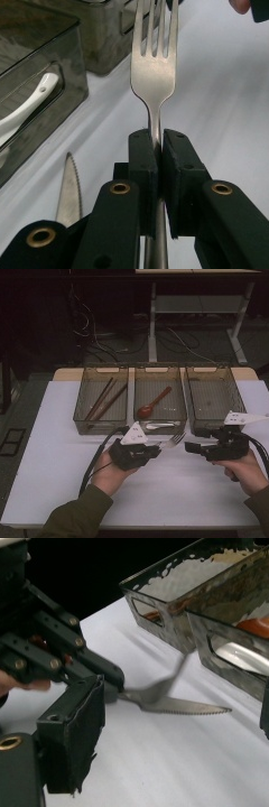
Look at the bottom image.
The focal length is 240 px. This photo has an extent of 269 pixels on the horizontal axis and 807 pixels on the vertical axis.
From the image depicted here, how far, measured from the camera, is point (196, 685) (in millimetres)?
264

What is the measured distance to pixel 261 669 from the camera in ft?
0.747

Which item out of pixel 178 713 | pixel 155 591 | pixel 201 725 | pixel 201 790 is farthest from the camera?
pixel 155 591

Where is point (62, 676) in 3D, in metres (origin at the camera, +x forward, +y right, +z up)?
(0.183, -0.052, -0.003)

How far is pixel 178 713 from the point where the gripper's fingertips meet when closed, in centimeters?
14.2

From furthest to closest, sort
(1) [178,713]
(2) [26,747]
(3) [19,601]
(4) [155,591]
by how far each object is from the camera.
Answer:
1. (4) [155,591]
2. (1) [178,713]
3. (3) [19,601]
4. (2) [26,747]

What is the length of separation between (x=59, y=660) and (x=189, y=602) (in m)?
0.165

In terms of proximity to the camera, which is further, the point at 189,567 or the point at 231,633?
the point at 189,567

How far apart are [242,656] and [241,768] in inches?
4.41

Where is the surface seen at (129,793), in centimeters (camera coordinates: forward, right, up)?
(20.6, -0.4, -10.1)

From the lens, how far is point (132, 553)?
2.658ft

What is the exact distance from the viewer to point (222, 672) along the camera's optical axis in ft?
0.814

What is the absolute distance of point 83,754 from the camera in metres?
0.075

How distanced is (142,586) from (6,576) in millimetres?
247

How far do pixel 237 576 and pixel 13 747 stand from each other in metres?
0.289

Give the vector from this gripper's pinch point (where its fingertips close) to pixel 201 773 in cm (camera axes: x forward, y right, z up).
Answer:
(8.1, 3.4, -7.5)

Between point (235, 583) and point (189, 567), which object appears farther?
point (189, 567)

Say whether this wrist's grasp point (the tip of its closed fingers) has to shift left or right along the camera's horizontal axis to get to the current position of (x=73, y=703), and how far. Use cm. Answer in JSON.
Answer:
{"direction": "left", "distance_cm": 3.8}

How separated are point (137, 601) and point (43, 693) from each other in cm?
19.5

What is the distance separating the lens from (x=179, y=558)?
0.410 meters

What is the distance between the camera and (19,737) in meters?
0.068

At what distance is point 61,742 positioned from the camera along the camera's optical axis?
65 mm

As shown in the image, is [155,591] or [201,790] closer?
[201,790]

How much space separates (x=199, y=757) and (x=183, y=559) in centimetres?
34.1

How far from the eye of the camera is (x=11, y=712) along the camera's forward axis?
37.3 cm

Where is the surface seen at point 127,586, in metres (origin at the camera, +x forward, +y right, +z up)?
(0.384, -0.010, 0.134)

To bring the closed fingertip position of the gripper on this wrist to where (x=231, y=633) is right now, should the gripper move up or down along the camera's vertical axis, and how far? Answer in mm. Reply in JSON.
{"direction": "up", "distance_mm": 38}
